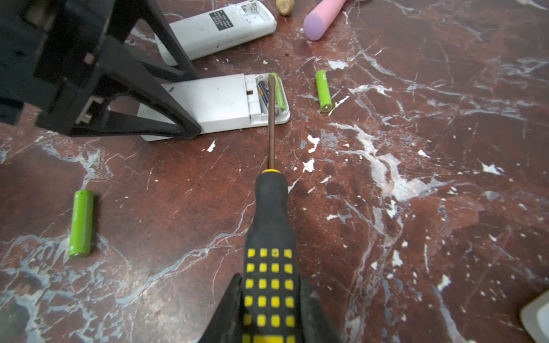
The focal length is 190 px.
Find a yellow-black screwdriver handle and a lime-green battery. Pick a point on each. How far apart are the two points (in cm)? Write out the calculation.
Yellow-black screwdriver handle: at (269, 285), depth ≈ 6.9 cm
Lime-green battery: at (83, 210), depth ≈ 13.5 cm
Difference in the image plane ≈ 13.0 cm
Depth difference = 13.5 - 6.9 = 6.6 cm
Straight-line distance = sqrt(difference in the image plane^2 + depth difference^2) = sqrt(13.0^2 + 6.6^2) = 14.6 cm
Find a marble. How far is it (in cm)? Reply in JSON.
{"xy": [416, 173], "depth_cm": 15.2}
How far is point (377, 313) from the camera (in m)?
0.114
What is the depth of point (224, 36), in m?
0.209
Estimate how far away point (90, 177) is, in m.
0.156
